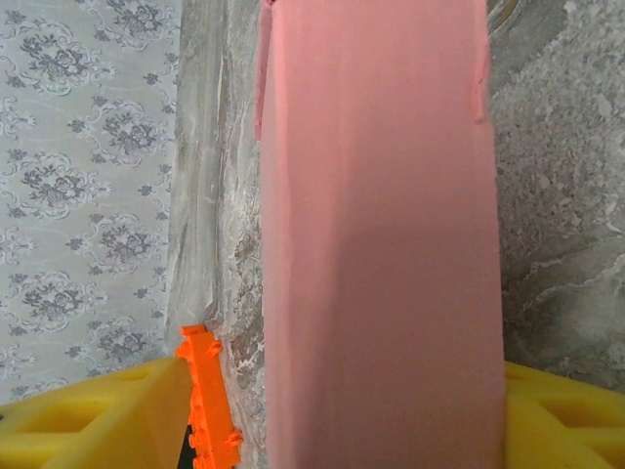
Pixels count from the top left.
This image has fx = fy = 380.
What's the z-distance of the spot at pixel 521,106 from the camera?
0.113 m
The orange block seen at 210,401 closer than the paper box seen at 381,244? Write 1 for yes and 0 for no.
0
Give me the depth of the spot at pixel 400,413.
0.061 m
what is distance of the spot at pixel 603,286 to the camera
0.097 m
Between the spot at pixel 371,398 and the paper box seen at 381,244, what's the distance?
0.025 m
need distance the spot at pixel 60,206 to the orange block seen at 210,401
0.244 m
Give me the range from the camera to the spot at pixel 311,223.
0.063 m
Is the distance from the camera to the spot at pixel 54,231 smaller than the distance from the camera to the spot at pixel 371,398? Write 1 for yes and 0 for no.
0
